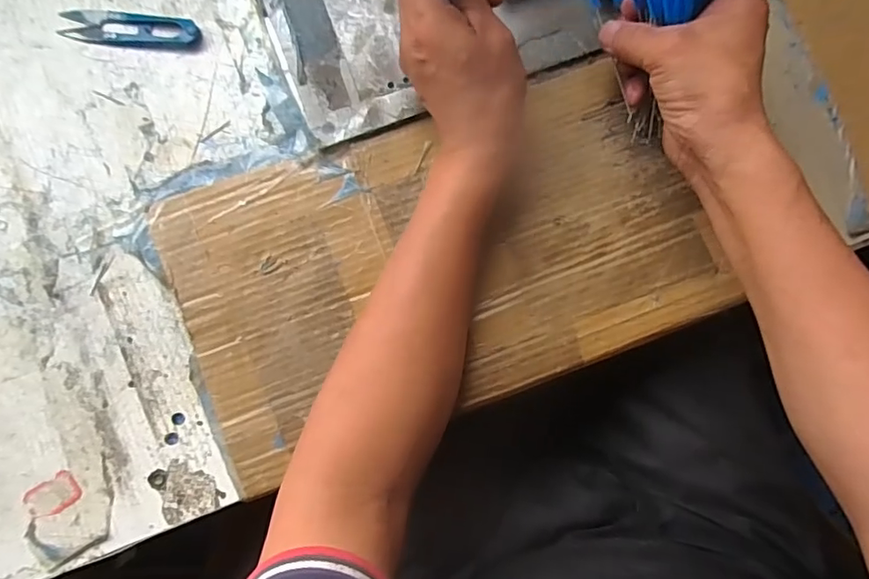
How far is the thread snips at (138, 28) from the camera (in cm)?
39.2
